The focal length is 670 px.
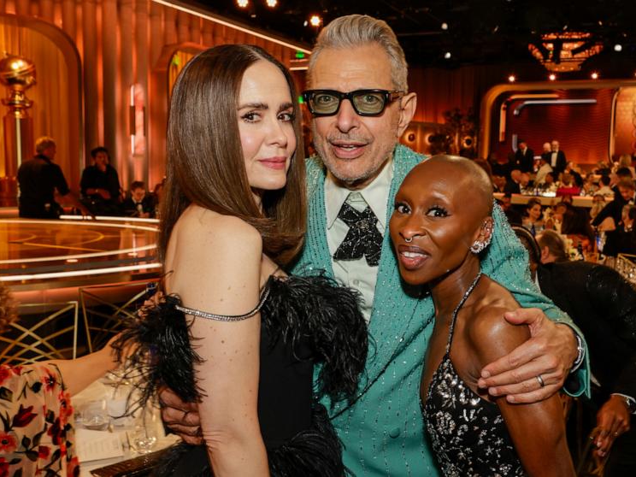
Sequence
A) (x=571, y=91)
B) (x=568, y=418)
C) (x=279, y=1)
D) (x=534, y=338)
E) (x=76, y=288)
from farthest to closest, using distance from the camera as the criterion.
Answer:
(x=571, y=91) > (x=279, y=1) > (x=76, y=288) > (x=568, y=418) > (x=534, y=338)

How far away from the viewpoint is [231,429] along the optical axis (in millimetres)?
1300

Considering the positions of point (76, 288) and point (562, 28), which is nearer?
point (76, 288)

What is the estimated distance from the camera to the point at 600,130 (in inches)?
715

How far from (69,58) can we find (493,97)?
38.3ft

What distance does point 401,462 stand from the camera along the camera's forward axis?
66.0 inches

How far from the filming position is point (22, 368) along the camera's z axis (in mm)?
2063

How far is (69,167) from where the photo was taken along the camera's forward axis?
14811mm

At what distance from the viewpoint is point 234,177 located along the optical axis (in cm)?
140

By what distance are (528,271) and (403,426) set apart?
52cm

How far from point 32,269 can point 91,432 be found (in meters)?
2.72

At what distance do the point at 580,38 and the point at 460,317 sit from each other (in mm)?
11629

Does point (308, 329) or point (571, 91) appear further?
point (571, 91)

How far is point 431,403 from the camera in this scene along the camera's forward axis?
1.39 meters

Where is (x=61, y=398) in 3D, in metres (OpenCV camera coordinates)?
(-0.80, 0.50, 2.14)

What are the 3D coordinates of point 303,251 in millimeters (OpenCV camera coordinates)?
(-37, 36, 1799)

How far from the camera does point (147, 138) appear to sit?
43.9 ft

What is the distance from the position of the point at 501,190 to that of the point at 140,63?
24.0 ft

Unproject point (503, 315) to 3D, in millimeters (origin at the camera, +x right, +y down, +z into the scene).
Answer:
(366, 153, 1308)

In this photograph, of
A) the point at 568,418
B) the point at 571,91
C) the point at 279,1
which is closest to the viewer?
the point at 568,418

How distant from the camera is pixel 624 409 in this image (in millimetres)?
2514

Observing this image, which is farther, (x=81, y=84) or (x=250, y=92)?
(x=81, y=84)

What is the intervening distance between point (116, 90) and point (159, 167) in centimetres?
200
